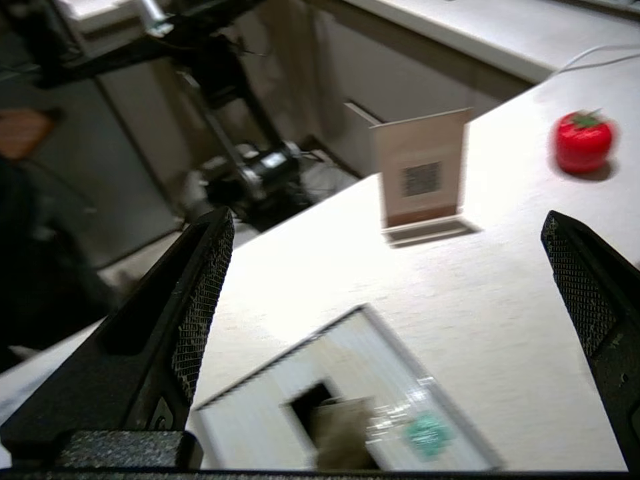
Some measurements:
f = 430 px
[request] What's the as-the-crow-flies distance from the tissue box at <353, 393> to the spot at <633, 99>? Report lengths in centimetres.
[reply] around 67.2 centimetres
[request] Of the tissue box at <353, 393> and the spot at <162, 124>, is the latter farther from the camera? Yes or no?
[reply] yes
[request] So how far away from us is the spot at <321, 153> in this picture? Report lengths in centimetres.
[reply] around 187.7 centimetres
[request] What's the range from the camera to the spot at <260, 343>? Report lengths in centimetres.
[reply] around 47.0 centimetres
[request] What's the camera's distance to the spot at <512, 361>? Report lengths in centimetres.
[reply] around 40.3 centimetres
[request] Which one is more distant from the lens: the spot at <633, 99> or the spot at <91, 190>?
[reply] the spot at <91, 190>
